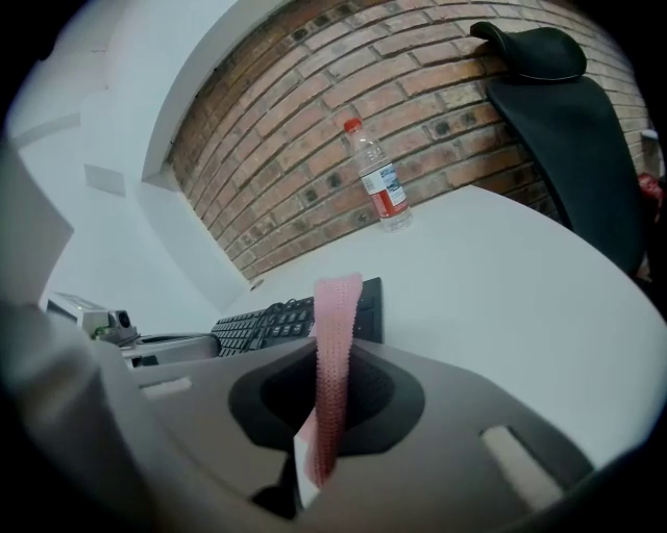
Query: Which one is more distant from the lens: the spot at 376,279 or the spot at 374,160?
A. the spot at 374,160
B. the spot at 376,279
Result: A
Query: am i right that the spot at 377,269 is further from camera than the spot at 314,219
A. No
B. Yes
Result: A
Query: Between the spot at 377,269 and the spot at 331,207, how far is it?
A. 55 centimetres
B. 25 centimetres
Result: B
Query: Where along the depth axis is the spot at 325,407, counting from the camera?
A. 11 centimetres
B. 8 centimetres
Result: B
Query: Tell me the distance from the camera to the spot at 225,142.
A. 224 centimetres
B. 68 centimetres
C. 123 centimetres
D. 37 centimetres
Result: D
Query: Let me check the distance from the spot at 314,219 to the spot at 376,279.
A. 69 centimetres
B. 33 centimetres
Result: B
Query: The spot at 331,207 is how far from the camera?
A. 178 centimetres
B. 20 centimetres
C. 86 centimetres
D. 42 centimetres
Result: D
